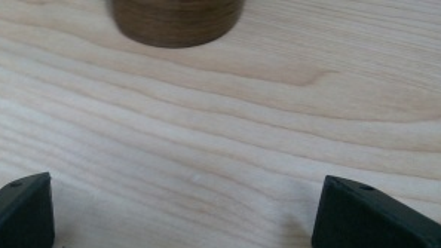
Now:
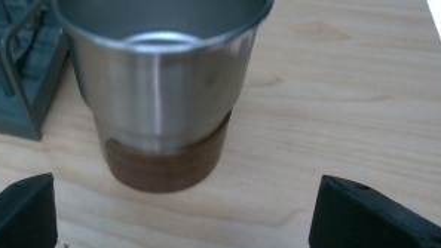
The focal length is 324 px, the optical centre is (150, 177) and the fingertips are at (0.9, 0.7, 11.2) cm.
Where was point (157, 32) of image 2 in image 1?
out of view
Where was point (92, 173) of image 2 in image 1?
[94, 26]
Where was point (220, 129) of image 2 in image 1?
out of view
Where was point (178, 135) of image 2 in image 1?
out of view
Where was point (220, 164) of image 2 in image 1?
[240, 24]
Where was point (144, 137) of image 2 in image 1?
out of view
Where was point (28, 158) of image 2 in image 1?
[21, 9]
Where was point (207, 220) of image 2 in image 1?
[222, 76]
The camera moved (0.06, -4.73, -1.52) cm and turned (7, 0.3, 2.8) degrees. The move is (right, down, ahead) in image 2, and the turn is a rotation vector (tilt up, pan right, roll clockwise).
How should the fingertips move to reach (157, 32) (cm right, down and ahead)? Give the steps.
Match in image 1: out of view, so can't triangulate
Estimated depth ≈ 15.5 cm
Right of the camera = (x - centre x) × depth / focal length = (157 - 150) × 15.5 / 324 = 0.3 cm
Down from the camera = (y - centre y) × depth / focal length = (32 - 177) × 15.5 / 324 = -6.9 cm
From the fingertips = (right, down, depth) - fingertips = (0.3, -6.9, 15.5) - (0.9, 0.7, 11.2) = (-0.6, -7.6, 4.3) cm
Would the fingertips close on that exact spot? no
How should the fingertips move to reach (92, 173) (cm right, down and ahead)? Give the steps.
Match in image 1: (94, 26)
Lens distortion: small
With the camera's turn undone = (94, 26) rotated by (-7, -0.3, -2.8) degrees = (89, 74)
Parallax in y = 74 - 173 = -99 px
Pixels from centre = 74 - 177 = -103 px
Depth = (focal length × move down - pixels from centre × move ahead) / parallax = (324 × (-4.73) - (-103) × (-1.52)) / (-99) = (-1532.52 - 156.56) / (-99) = -1689.08 / (-99) = 17.1 cm
Right of the camera = (x - centre x) × depth / focal length = (92 - 150) × 17.1 / 324 = -3.1 cm
Down from the camera = (y - centre y) × depth / focal length = (173 - 177) × 17.1 / 324 = -0.2 cm
From the fingertips = (right, down, depth) - fingertips = (-3.1, -0.2, 17.1) - (0.9, 0.7, 11.2) = (-4.0, -0.9, 5.9) cm
Would the fingertips close on that exact spot? no
